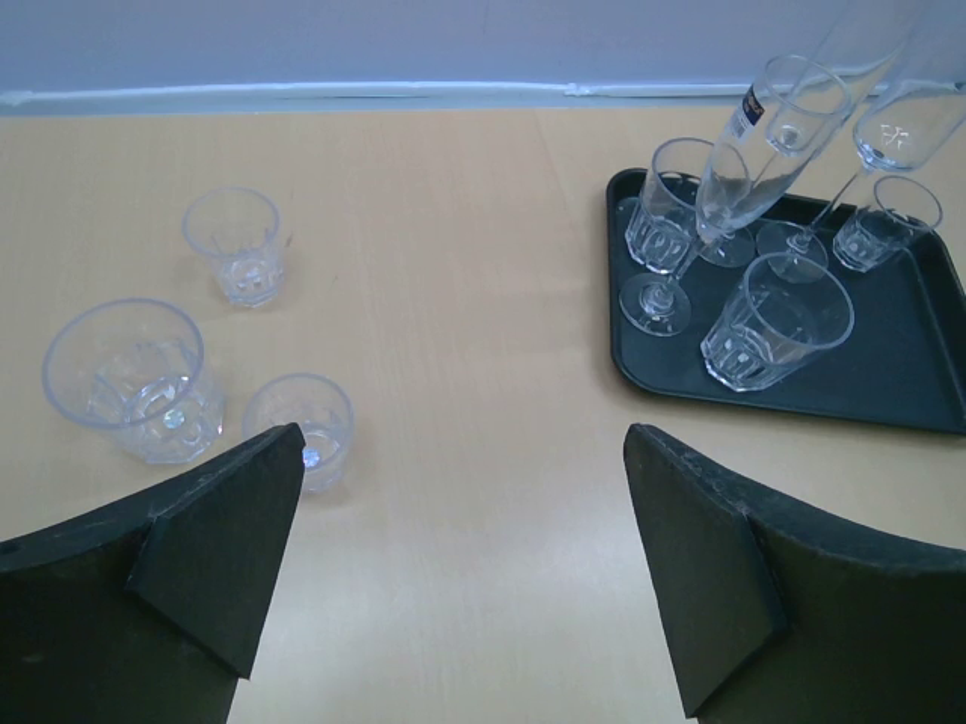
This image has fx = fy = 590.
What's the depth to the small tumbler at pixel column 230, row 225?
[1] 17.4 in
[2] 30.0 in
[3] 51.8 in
1
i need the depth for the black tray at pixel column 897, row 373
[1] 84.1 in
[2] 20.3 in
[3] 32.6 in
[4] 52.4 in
2
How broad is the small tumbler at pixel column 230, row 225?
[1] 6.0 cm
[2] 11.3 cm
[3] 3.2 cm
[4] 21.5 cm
1
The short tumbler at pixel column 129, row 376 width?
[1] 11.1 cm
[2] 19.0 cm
1
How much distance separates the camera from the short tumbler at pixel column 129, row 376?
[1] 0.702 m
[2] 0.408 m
2
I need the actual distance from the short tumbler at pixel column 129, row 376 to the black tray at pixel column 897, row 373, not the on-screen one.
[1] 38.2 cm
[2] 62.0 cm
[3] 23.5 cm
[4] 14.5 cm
2
